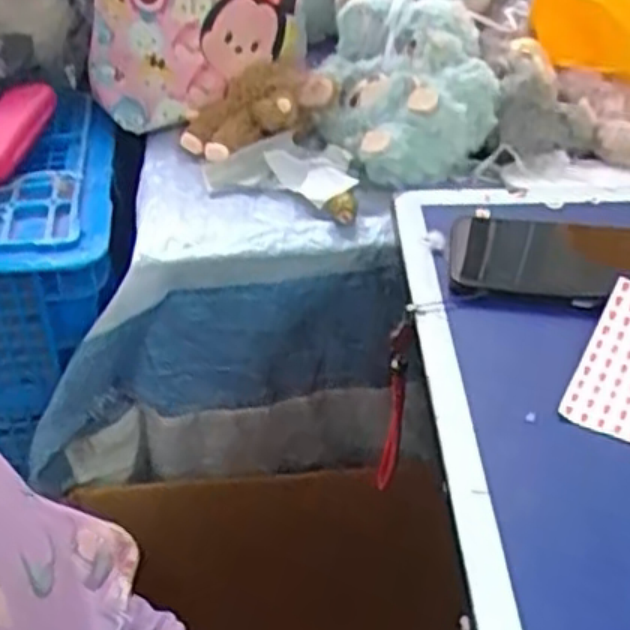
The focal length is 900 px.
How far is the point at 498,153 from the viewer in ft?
2.431

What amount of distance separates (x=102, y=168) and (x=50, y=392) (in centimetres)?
19.0

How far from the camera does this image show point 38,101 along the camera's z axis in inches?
30.74

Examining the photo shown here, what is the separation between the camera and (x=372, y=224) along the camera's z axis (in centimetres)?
68.2

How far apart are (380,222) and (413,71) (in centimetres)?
13.3

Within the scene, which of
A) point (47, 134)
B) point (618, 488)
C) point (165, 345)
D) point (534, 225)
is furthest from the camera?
point (47, 134)

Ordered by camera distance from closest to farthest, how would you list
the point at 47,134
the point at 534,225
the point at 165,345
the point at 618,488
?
1. the point at 618,488
2. the point at 534,225
3. the point at 165,345
4. the point at 47,134

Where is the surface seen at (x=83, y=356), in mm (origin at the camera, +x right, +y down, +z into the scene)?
(-184, 33, 700)

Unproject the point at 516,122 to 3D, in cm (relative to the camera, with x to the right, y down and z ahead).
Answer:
(16.0, -15.4, 73.0)

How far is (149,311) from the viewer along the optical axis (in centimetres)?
68.8

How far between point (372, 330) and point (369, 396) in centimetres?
7.5

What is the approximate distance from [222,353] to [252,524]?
0.188m

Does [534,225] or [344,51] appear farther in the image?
[344,51]

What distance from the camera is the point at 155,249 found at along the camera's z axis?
2.194 feet

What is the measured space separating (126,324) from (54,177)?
0.142 m

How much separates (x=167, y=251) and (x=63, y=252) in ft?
0.258

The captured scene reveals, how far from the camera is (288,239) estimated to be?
67.7 cm

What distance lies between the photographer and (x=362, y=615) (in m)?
0.784

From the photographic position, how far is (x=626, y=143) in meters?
0.741

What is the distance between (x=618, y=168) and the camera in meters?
0.725

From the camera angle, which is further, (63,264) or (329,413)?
(329,413)

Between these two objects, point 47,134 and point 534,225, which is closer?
point 534,225

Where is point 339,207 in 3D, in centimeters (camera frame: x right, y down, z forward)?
(1.8, -8.1, 68.0)
